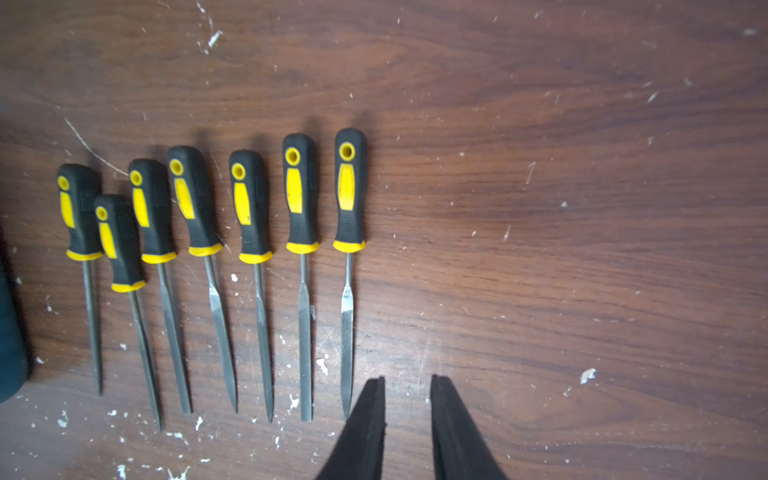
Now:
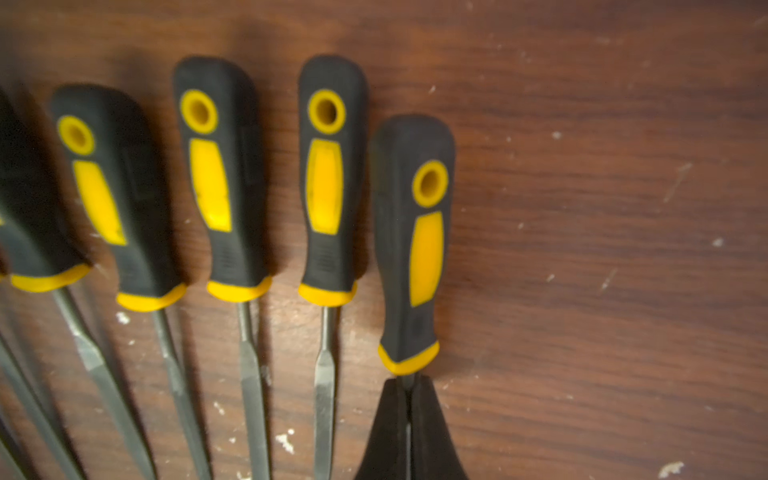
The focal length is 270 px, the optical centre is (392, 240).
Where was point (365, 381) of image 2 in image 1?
[373, 313]
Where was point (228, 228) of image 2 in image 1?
[300, 211]
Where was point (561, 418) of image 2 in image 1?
[501, 333]
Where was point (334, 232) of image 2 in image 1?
[351, 208]
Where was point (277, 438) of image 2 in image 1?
[318, 362]
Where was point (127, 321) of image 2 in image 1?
[236, 279]
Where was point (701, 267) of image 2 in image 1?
[561, 219]
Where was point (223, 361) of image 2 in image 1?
[287, 302]
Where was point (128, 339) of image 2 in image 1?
[234, 292]
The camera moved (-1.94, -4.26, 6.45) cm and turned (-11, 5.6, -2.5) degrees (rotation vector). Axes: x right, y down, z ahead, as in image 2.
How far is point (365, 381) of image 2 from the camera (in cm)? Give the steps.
Match in image 1: (373, 313)
Lens distortion: small, but non-square pixels can throw off triangulation
Depth by eye ~ 10.3 cm
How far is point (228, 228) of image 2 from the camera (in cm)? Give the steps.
Match in image 1: (300, 211)
Lens distortion: small
Corrected for the turn = (300, 211) rotated by (11, -5.6, 2.5) degrees = (267, 149)
Parallax in y = 149 - 228 = -79 px
Pixels from centre = 149 - 240 = -91 px
Depth = (focal length * move down - pixels from centre * move ahead) / parallax = (270 * (-4.26) - (-91) * 6.45) / (-79) = (-1150.2 - (-586.95)) / (-79) = -563.25 / (-79) = 7.1 cm
